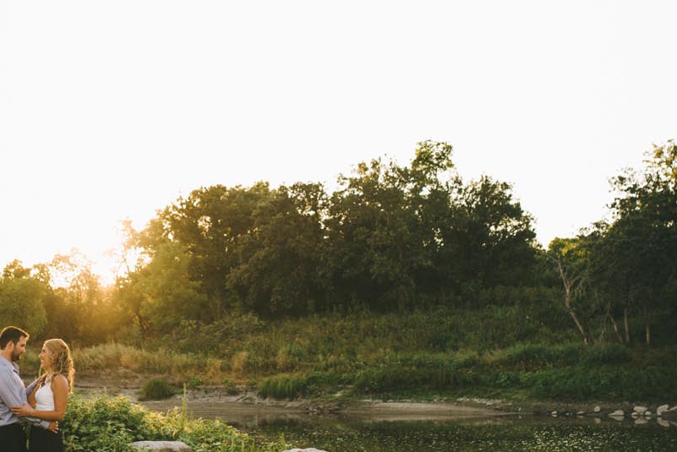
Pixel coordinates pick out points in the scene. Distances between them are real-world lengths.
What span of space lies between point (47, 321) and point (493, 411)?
37823mm

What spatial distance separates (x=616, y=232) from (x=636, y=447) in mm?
15357

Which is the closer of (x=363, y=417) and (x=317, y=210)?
(x=363, y=417)

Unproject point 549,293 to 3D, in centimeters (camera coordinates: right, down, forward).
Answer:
(1261, 410, 4452)

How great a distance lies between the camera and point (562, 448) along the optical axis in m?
19.3

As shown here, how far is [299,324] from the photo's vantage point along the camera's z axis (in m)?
46.0

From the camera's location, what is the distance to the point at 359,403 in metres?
30.7

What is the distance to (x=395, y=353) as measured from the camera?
118ft

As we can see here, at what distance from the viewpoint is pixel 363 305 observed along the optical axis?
159ft

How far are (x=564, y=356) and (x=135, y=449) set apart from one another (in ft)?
83.6

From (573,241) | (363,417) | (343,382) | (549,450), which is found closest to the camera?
(549,450)

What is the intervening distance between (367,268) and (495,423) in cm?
2452

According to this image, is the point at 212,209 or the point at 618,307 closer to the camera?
the point at 618,307

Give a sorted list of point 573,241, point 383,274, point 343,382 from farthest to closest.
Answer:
point 383,274 > point 573,241 > point 343,382

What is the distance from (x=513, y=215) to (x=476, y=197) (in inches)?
127

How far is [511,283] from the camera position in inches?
2050

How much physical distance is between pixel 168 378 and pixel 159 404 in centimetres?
662

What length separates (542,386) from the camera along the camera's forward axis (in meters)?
30.3

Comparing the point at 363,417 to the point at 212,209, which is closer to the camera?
the point at 363,417

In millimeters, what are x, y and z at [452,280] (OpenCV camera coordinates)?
(7927, 3872, 51112)

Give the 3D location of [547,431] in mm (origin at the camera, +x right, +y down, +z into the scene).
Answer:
(6373, 6440, 23019)

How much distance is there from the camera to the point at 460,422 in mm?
25011

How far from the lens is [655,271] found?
31.8m
